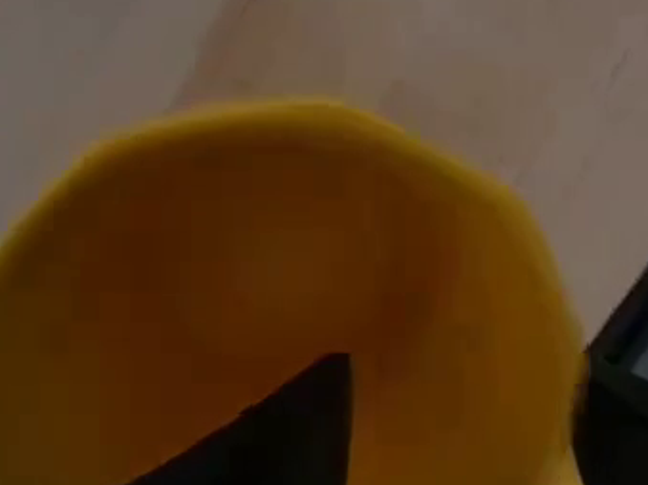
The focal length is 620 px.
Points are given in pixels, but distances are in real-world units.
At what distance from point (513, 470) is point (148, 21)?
13.6cm

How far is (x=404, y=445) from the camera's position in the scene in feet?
0.386

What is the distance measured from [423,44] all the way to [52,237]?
0.116 metres

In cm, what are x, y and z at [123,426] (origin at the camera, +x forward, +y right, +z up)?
(11.6, -3.6, -3.3)

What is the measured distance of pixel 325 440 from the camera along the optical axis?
0.083 metres

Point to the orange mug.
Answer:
(176, 253)

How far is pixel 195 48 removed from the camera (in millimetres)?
166

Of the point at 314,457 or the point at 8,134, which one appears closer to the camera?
the point at 314,457

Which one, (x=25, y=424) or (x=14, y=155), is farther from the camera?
(x=14, y=155)

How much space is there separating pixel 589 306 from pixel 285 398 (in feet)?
0.488

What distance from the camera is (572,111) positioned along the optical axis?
0.590ft

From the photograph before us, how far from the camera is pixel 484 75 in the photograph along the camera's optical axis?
0.175 metres

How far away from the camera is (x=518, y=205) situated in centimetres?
18.7

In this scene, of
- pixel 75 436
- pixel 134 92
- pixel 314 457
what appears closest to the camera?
pixel 314 457

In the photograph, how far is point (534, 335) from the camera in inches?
3.77

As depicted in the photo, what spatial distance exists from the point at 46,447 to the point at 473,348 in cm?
7.2

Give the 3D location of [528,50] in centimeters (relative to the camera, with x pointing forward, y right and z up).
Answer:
(17.4, 5.9, 5.5)

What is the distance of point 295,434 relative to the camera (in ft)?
0.240
